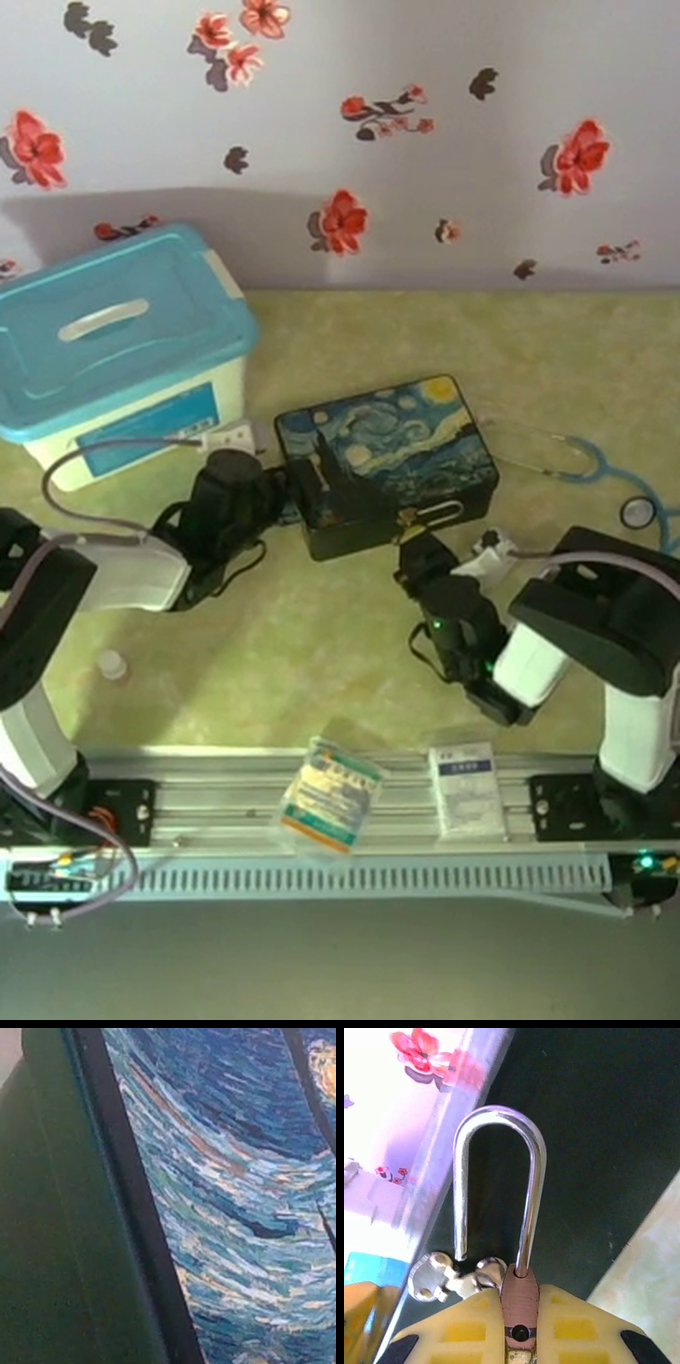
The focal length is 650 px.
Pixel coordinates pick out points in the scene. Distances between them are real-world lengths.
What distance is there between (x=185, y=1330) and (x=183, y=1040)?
0.050m

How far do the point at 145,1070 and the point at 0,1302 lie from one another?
0.055m

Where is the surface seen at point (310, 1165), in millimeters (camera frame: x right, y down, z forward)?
(25, -5, 113)

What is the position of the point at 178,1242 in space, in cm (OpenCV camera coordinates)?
(0.2, 0.7, 8.9)

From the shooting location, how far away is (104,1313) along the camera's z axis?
0.092m

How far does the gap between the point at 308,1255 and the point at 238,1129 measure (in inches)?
0.93

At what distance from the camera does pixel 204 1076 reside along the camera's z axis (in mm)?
107

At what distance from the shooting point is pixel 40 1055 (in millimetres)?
103

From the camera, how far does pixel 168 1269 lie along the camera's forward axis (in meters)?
0.086

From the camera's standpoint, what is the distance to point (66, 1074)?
97 millimetres

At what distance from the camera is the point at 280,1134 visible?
0.112m

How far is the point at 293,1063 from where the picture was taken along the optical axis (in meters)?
0.123

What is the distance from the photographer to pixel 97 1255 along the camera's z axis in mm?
93

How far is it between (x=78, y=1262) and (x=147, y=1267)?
0.052 ft

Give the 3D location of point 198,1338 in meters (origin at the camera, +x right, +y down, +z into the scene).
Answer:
(0.004, 0.019, 0.084)

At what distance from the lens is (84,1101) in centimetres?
9.4
